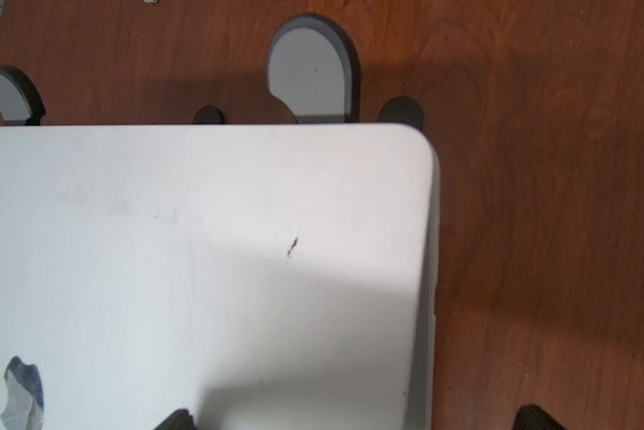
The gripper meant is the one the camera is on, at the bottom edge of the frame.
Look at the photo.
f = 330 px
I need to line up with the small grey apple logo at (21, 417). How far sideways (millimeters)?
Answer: Left by 133 mm.
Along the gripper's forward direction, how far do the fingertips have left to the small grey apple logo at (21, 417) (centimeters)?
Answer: Approximately 2 cm.
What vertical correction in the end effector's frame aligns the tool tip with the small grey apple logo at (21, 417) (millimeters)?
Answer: Down by 28 mm.
